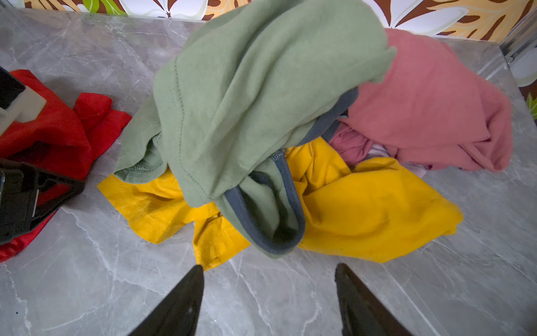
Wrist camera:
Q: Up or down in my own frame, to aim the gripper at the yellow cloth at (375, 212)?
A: Go down.
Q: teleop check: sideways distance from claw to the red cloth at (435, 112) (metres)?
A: That's 0.193m to the right.
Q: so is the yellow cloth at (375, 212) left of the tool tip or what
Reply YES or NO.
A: NO
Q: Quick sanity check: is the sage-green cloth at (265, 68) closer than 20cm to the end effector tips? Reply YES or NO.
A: YES
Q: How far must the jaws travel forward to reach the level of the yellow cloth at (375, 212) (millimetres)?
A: 74mm.
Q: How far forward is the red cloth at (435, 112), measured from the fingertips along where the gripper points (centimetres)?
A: Approximately 15.3cm.
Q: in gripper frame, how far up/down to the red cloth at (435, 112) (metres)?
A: It's 0.043m up.
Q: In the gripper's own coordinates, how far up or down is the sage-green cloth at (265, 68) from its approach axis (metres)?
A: You'd move 0.086m up.
